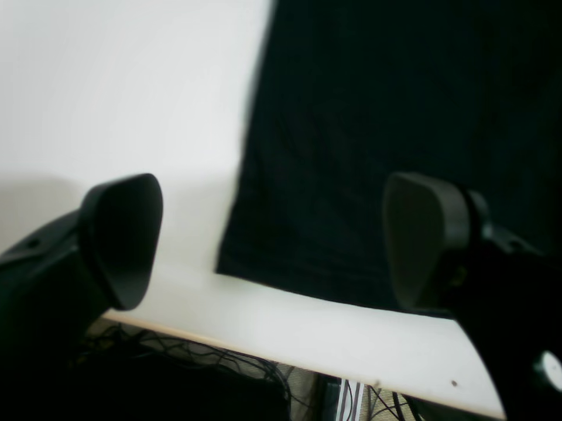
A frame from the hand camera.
What's the depth to the table at (47, 88)?
[A] 0.7 in
[B] 1.5 in
[C] 6.7 in
[D] 3.2 in
=> [C]
dist the table at (47, 88) to the spot at pixel (171, 44)?
[A] 1.4 in
[B] 0.7 in
[C] 2.8 in
=> [C]
is the camera less than 3 in away from the spot at pixel (312, 214)
[A] Yes
[B] No
=> [B]
How far off is the spot at pixel (356, 159) from whoever took this picture?
[A] 13.4 in
[B] 6.2 in
=> [B]
depth of the spot at pixel (421, 372)
[A] 5.7 in
[B] 11.8 in
[C] 24.4 in
=> [A]
The spot at pixel (161, 138) is how far from the camera?
[A] 13.4 in
[B] 9.3 in
[C] 6.5 in
[D] 19.3 in
=> [C]
